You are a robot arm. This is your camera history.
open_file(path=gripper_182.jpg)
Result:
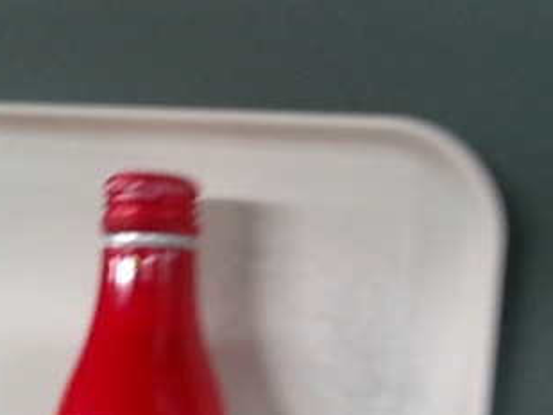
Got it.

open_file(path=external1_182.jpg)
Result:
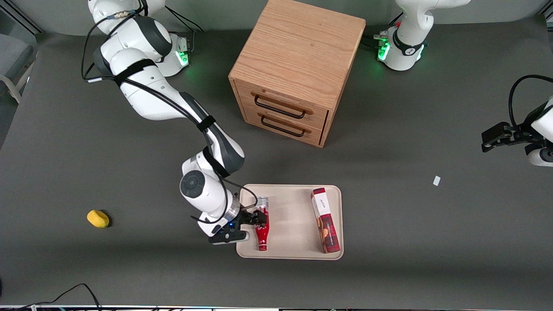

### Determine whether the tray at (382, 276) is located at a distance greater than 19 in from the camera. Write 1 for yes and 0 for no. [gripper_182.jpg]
0

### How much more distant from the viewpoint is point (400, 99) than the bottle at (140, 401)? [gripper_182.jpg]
My estimate is 2.0 in.

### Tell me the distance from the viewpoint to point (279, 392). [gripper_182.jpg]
8.8 in or so.

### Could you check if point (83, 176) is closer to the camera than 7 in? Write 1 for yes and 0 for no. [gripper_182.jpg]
0

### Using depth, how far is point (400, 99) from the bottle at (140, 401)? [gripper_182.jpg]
roughly 5.0 in

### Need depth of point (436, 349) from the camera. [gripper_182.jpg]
About 8.5 in.

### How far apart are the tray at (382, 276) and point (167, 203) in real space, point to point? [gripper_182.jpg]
Around 2.9 in, point to point.

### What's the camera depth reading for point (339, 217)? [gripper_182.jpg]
9.0 in or so.

